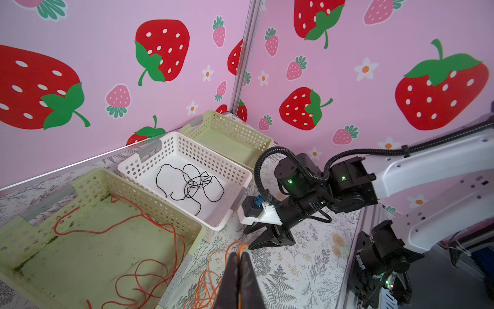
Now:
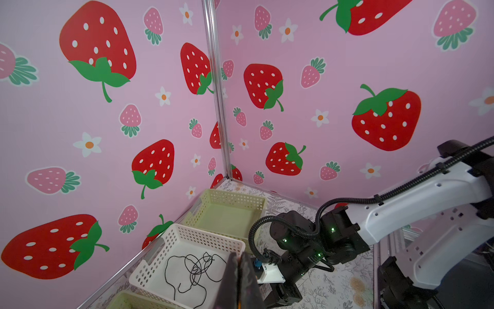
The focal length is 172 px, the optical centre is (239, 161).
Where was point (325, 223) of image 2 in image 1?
moved
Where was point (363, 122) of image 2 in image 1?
[410, 88]
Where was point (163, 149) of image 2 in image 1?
[177, 35]
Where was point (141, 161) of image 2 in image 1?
[149, 34]
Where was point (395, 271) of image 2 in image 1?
[387, 233]
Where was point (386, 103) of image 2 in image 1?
[448, 72]
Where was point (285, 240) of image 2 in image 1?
moved
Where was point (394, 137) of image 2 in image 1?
[433, 116]
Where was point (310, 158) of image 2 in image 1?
[331, 115]
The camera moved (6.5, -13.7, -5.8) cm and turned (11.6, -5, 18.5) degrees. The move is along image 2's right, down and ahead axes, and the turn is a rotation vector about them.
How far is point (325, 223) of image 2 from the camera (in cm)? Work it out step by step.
Match in image 1: it moved, so can't triangulate
Depth ≈ 36.2 cm
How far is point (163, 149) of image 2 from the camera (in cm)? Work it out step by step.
Match in image 1: (177, 35)
Lens distortion: small, but non-square pixels can throw off triangulation
Depth ≈ 67.7 cm
